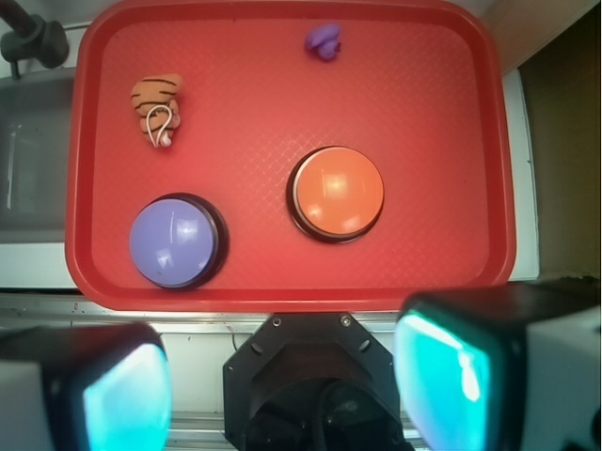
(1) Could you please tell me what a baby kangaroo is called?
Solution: A joey
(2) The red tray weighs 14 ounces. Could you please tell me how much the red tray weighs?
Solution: 14 ounces
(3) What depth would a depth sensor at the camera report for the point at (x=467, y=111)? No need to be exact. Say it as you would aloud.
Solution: twenty-nine centimetres
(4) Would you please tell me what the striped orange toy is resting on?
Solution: The striped orange toy is on the red tray.
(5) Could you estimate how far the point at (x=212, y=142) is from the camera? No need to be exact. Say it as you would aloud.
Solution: twenty-nine centimetres
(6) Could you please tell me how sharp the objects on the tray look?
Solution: Fairly clear, slightly soft
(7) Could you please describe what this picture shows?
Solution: A red tray holds two round dome-shaped buttons, a small striped tiger-like toy and a small purple object, with parts of a robot gripper visible at the bottom.
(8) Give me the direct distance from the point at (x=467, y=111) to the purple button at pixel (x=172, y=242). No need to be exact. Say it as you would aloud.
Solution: thirty centimetres
